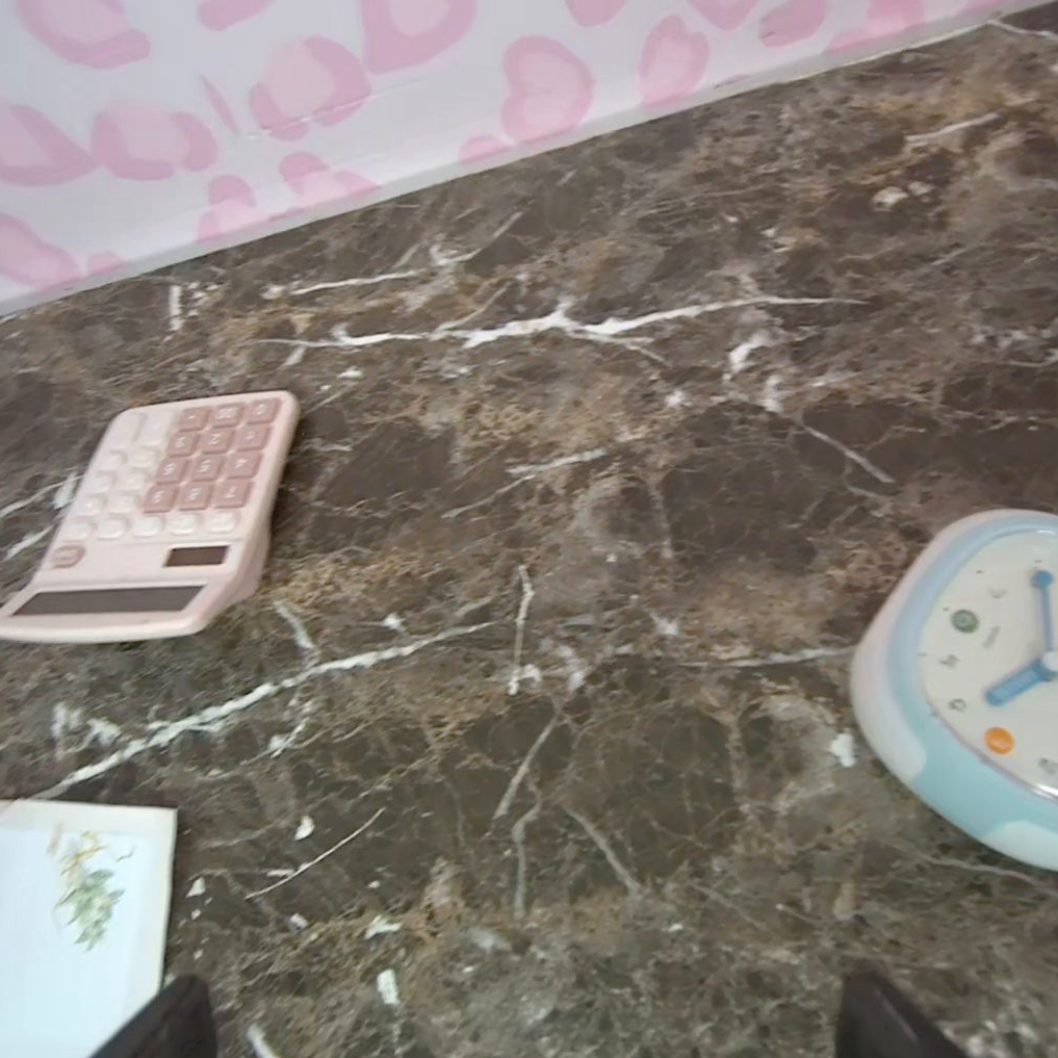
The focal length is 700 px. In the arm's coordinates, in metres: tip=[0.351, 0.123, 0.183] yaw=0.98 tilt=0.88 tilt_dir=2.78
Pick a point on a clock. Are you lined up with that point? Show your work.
Clock: pixel (1053, 689)
Where the gripper would land, going straight down: (644, 891)
Gap right in the picture ≈ 0.132 m
Gap up in the picture ≈ 0.054 m
Picture right, in the arm's axes = (cos(yaw), sin(yaw)) = (cos(0.98), sin(0.98)) = (0.557, 0.830)
Picture up, in the arm's axes = (-sin(yaw), cos(yaw)) = (-0.830, 0.557)
Move = gap right × picture right + gap up × picture up = 0.132 × (0.557, 0.830) + 0.054 × (-0.830, 0.557) = (0.029, 0.140) m
Goal = tip + move = (0.351, 0.123) + (0.029, 0.140) = (0.380, 0.263) m
Length of the move = √(0.029² + 0.140²) = 0.143 m
Lined up (within 0.02 m)? 0.143 ≥ 0.02, so no
